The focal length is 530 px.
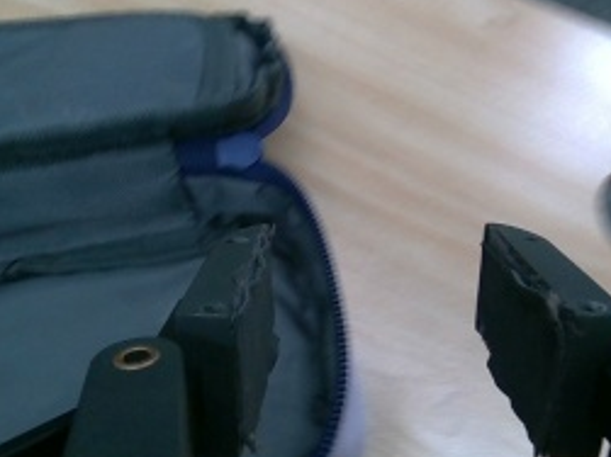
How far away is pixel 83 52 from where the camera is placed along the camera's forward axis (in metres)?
0.184

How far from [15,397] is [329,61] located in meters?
0.166

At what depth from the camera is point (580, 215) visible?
18.9cm

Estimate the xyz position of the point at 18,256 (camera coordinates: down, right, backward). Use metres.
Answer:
(0.009, -0.091, -0.172)

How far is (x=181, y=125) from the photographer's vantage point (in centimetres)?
14.9

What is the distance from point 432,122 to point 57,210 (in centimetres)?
13.8

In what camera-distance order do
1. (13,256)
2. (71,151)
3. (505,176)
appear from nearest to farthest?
(71,151) → (13,256) → (505,176)

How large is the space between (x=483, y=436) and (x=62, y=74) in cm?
17.3

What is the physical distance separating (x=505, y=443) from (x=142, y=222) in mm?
132

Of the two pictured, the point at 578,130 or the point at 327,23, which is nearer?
the point at 578,130

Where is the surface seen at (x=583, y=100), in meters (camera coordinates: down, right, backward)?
(-0.053, 0.115, -0.213)

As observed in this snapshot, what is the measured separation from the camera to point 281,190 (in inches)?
6.24

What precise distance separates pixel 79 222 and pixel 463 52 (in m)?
0.167

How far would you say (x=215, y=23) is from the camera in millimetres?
199

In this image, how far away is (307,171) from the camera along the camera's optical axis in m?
0.199

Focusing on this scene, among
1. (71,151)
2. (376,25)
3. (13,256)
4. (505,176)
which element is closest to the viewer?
(71,151)

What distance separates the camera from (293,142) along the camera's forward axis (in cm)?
20.5

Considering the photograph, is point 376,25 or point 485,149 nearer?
point 485,149

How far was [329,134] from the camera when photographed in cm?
20.6

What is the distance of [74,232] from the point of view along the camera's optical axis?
170mm

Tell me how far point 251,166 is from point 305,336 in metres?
0.054

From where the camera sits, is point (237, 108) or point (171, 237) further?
point (171, 237)

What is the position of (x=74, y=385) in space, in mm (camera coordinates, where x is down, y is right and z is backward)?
(46, -67, -157)
